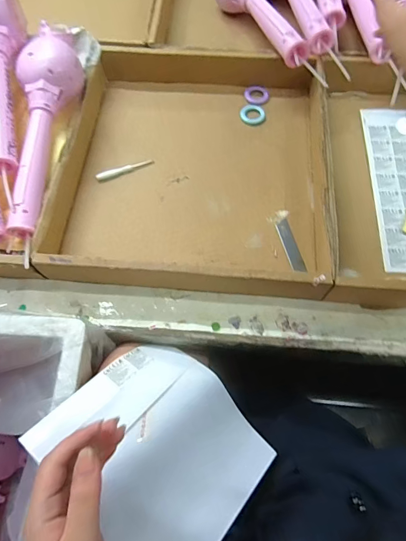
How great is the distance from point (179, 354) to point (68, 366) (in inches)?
5.01

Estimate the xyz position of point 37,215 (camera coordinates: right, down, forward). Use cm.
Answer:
(-20.2, -6.7, 45.3)

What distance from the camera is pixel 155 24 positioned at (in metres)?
0.595

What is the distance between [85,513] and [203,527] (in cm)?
18.3

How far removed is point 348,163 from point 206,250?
0.255 m

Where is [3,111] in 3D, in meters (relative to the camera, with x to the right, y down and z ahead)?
(-0.257, -0.204, 0.476)

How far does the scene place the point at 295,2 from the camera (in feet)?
1.966

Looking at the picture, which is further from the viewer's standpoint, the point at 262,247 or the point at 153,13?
the point at 153,13

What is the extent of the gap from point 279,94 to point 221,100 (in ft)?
0.314

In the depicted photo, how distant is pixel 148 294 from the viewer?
0.462 m

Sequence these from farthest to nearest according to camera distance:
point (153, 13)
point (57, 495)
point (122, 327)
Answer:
point (153, 13) → point (122, 327) → point (57, 495)

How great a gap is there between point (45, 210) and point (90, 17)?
14.62 inches

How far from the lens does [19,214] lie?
17.39 inches

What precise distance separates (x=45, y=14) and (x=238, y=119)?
0.372 metres

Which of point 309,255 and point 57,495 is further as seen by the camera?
point 309,255

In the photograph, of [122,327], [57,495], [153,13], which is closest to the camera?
[57,495]

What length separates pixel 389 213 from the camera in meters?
0.498

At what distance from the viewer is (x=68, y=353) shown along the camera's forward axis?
0.404m

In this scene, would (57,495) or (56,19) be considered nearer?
(57,495)

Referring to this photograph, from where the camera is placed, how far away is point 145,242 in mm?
486

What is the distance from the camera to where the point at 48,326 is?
417mm

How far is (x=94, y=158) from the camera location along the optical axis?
21.43 inches

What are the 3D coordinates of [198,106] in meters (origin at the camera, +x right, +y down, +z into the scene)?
(-0.007, -0.261, 0.589)
